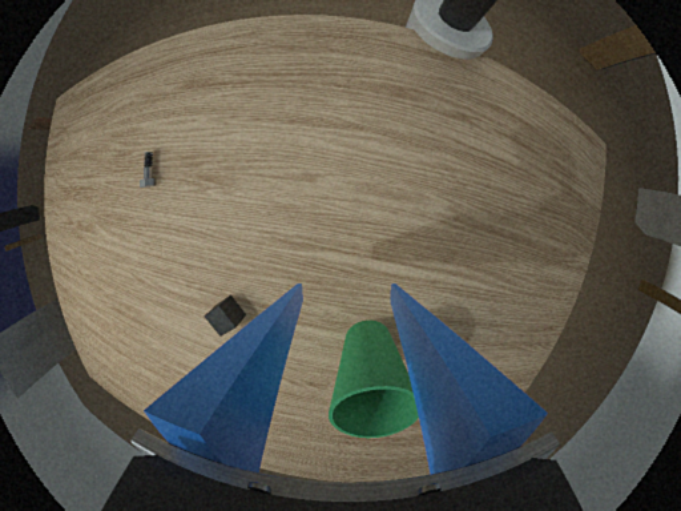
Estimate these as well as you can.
I'm trying to tell which is farther from the camera, the cup @ (366, 373) or the surface at (309, 241).
A) the cup @ (366, 373)
B) the surface at (309, 241)
Answer: B)
How far away from the viewer does the cube @ (225, 316) sit?
A) 11 cm
B) 21 cm
Answer: B)
I'm trying to tell which is farther from the camera, the surface at (355, 133) or the surface at (510, 332).
A) the surface at (510, 332)
B) the surface at (355, 133)
Answer: A)
What's nearer the camera in this picture, the surface at (349, 477) or the surface at (176, 210)?
A) the surface at (349, 477)
B) the surface at (176, 210)
Answer: B)
The cup @ (366, 373) is how far from the surface at (349, 477)?
A) 46 cm
B) 127 cm
C) 27 cm
D) 76 cm
Answer: A)
Which one is closer to the lens, the surface at (103, 317) or the surface at (272, 180), in this image?
A) the surface at (272, 180)
B) the surface at (103, 317)
Answer: A)
